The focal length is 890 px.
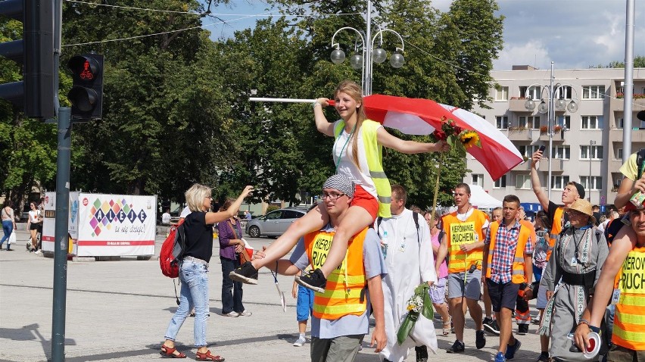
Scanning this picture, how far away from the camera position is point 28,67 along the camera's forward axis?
8.61m

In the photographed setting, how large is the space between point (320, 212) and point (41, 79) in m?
3.66

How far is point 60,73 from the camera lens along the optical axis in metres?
49.1

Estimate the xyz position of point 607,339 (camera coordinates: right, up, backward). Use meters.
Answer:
(2.20, -1.23, -6.90)

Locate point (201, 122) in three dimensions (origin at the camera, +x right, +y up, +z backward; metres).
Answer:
(-6.49, 3.16, -48.03)

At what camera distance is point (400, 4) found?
148ft

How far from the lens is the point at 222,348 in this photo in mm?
11258

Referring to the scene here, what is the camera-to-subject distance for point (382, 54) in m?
28.5

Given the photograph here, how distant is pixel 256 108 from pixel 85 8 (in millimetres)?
16905

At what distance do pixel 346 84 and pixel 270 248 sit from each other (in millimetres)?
1558

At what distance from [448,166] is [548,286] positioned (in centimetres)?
4104

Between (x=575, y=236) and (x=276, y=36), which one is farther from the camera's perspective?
(x=276, y=36)

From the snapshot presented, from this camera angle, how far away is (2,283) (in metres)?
19.4

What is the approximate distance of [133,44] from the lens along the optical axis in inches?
1785

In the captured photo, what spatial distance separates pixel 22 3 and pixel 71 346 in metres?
4.35

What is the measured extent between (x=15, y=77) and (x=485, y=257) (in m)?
40.6

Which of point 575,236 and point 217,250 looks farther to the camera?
point 217,250

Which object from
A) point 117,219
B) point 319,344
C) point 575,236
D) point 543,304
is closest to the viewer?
point 319,344

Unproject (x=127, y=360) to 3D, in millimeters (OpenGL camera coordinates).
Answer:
(-2195, -2016, -10055)

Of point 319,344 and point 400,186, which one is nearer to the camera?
point 319,344

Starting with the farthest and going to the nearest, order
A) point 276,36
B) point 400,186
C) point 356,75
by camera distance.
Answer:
1. point 276,36
2. point 356,75
3. point 400,186

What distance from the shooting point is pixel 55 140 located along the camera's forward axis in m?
49.3

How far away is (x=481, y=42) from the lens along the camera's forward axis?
171ft
